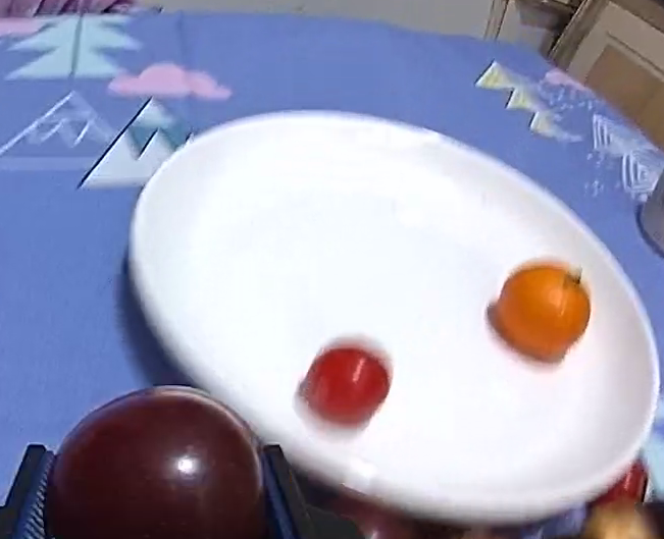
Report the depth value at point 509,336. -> 0.295m.
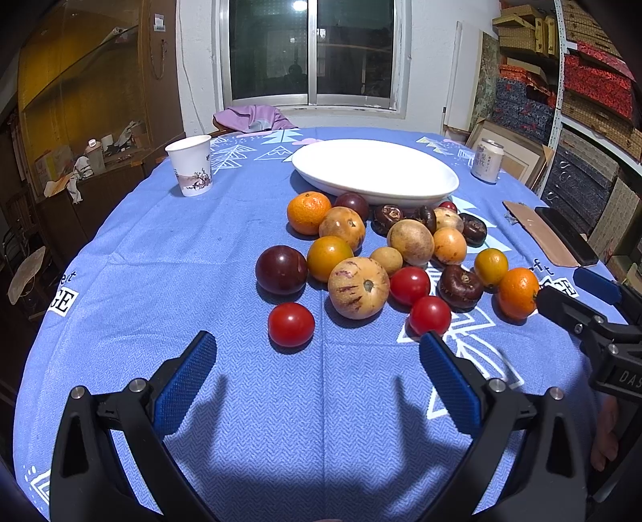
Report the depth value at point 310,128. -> 0.621m.
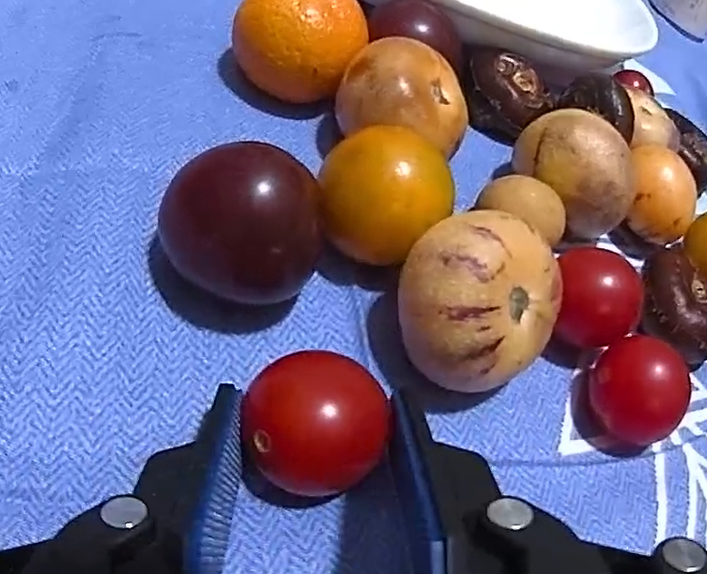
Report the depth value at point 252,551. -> 0.110m.
